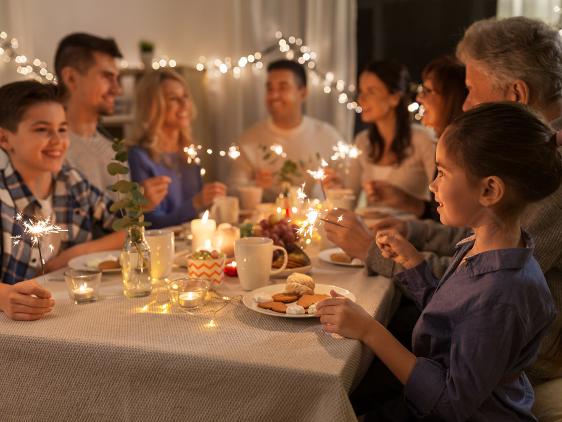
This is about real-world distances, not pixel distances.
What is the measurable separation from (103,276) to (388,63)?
2172 mm

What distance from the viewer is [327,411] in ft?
2.92

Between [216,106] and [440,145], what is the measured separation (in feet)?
11.4

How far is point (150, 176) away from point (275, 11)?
1.94m

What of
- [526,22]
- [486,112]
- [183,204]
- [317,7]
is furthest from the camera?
[317,7]

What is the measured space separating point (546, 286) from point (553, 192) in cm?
19

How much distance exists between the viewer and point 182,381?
3.22ft

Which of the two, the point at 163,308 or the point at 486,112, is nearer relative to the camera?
the point at 486,112

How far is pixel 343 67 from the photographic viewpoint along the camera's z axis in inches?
157

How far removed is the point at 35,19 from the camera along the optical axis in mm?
4188

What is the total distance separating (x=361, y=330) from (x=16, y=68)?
3592 mm

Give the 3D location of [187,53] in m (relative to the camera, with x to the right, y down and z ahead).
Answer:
(-0.82, -1.38, 4.51)

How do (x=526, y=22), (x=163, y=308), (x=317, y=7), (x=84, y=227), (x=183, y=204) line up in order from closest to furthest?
(x=163, y=308), (x=526, y=22), (x=84, y=227), (x=183, y=204), (x=317, y=7)

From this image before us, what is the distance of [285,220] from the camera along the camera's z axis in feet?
5.62

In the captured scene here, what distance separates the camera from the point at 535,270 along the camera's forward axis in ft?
3.45

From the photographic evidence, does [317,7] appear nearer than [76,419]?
No

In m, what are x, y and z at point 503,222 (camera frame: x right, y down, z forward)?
(0.46, 0.02, 1.08)

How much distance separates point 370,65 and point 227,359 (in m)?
2.50

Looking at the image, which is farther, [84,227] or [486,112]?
[84,227]

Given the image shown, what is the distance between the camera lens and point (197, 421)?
0.99 m

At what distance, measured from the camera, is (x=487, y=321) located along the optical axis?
0.96 m

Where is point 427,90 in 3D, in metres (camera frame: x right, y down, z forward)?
(0.63, -0.52, 2.23)

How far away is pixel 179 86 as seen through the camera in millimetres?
3060
